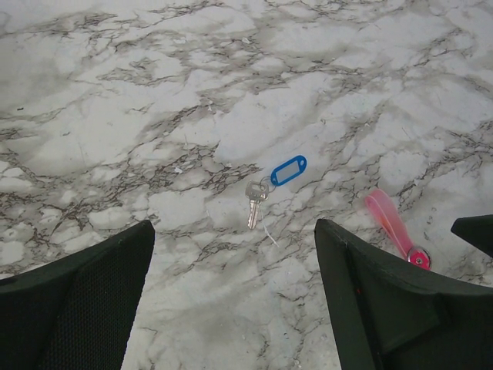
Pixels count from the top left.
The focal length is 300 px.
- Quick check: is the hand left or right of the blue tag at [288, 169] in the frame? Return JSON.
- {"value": "left"}
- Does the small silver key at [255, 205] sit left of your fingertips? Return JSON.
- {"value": false}
